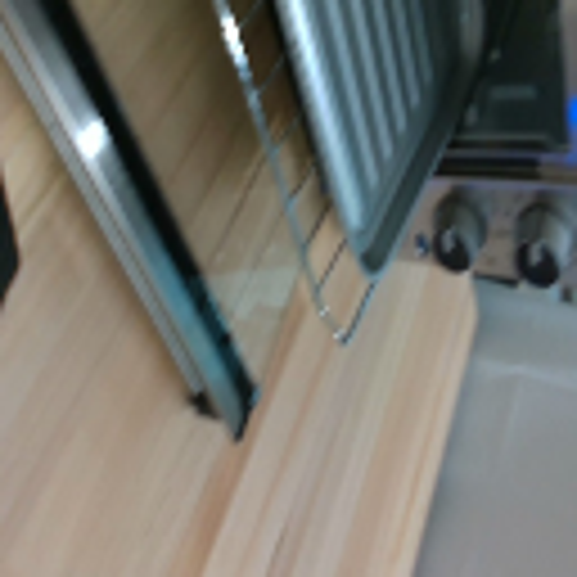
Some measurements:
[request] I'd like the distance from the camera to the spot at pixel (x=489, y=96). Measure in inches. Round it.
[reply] 17 in.
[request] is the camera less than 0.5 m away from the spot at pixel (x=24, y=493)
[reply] Yes.
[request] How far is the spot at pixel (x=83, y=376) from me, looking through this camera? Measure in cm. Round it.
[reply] 30 cm.
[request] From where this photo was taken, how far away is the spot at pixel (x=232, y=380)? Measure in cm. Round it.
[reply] 35 cm.
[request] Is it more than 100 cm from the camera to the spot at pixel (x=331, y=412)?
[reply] No.
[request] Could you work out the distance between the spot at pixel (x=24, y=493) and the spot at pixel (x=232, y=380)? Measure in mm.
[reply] 122 mm.
